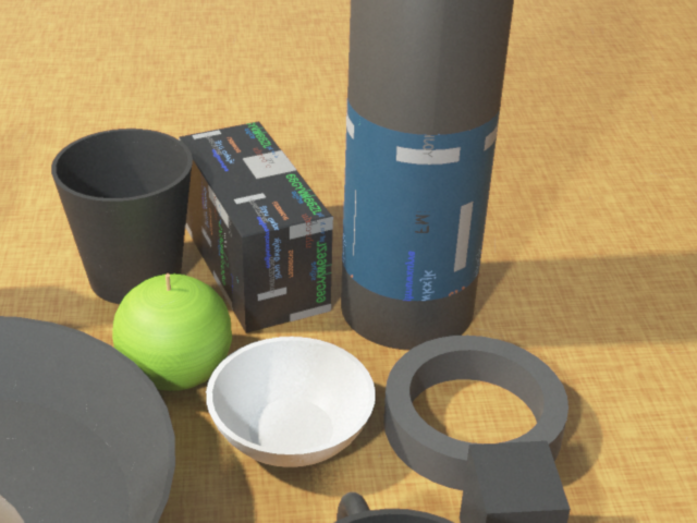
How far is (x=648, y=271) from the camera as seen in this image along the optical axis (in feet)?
2.421

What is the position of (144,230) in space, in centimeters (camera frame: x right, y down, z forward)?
(-12.6, -1.9, 64.9)

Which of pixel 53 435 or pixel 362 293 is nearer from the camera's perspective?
pixel 53 435

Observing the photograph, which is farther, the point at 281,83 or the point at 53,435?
the point at 281,83

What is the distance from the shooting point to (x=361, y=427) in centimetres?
56.4

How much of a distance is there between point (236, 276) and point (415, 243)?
119mm

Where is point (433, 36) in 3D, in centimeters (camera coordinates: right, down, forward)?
(4.3, -11.4, 53.7)

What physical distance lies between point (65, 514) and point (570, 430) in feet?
0.936

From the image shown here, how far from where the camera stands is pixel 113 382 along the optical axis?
58.6cm

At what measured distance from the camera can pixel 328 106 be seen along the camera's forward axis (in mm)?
919

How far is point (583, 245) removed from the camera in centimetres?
76.1

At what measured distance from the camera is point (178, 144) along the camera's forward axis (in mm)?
684

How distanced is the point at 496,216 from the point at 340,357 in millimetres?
228

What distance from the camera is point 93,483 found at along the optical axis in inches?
22.18

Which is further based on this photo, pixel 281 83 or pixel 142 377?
pixel 281 83

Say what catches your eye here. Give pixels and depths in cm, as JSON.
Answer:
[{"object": "block", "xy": [512, 485], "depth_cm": 50.4}, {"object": "cup", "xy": [129, 224], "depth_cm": 64.2}, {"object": "bowl", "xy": [290, 400], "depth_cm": 61.9}, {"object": "box", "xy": [258, 227], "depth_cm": 63.4}]

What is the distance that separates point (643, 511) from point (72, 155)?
0.408 metres

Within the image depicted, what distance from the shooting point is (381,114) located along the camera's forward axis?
0.573 meters
